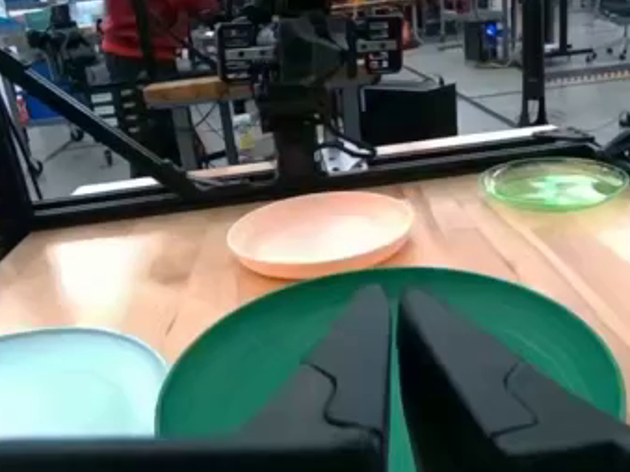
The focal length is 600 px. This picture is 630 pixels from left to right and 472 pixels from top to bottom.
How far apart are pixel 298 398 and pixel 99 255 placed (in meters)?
0.619

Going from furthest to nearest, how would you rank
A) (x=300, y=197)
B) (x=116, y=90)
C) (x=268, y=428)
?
(x=116, y=90) → (x=300, y=197) → (x=268, y=428)

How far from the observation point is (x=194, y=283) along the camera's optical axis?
21.65 inches

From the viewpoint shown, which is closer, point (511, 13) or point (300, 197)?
point (300, 197)

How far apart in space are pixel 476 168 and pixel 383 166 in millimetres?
121

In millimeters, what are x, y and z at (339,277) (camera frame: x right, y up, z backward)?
(18, -30, -442)

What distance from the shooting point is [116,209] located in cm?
75.4

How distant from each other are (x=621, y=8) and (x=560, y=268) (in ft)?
15.586

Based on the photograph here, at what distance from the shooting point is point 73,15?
7.072ft

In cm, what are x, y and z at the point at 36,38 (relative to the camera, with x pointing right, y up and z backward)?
(-92.0, 65.5, -200.0)

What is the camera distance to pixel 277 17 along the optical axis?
572mm

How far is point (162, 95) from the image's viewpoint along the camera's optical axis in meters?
1.867

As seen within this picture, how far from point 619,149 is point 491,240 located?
291 mm

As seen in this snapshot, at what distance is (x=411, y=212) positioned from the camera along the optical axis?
2.005ft

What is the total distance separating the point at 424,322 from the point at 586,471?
4.6 cm

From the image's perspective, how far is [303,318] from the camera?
1.371ft

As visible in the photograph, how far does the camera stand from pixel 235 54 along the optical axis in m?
0.552

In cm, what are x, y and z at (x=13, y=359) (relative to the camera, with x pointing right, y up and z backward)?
(-22.3, -9.2, -45.4)

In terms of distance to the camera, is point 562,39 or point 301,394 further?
point 562,39

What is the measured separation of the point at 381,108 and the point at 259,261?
1.933m

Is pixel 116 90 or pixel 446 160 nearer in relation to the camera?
pixel 446 160

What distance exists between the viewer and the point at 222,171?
840 mm

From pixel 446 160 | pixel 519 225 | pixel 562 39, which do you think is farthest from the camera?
pixel 562 39
